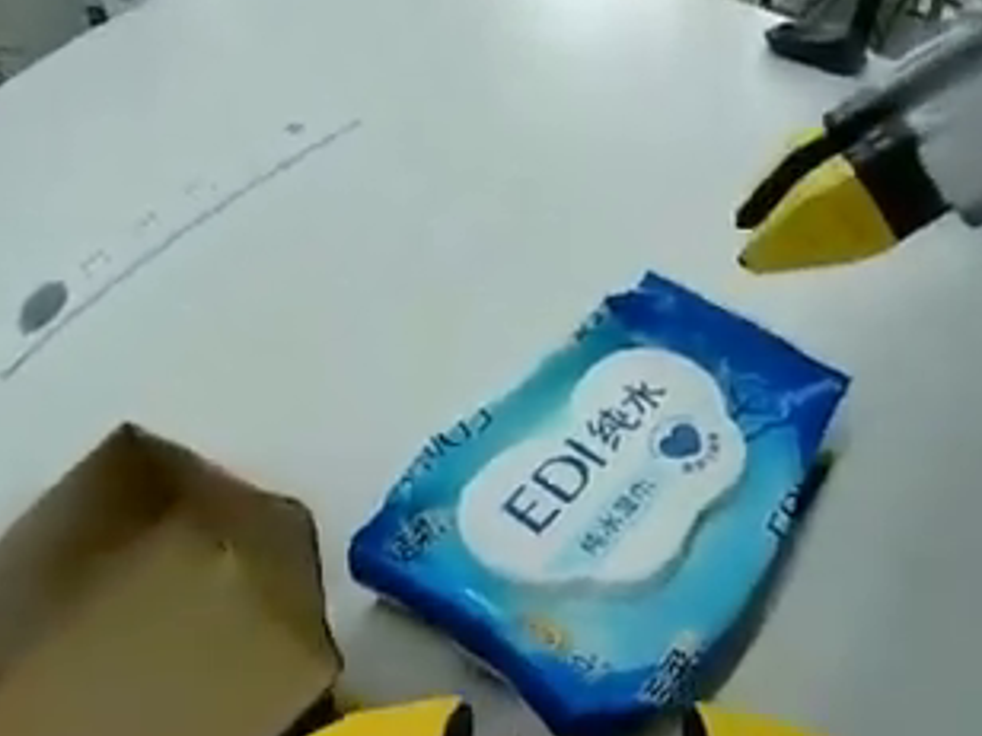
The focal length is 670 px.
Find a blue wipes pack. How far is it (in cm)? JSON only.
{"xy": [588, 530], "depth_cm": 21.2}
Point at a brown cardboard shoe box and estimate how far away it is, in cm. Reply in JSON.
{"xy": [135, 642], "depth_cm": 17.2}
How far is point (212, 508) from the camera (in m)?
0.179
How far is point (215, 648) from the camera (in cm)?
15.2
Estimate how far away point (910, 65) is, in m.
0.194
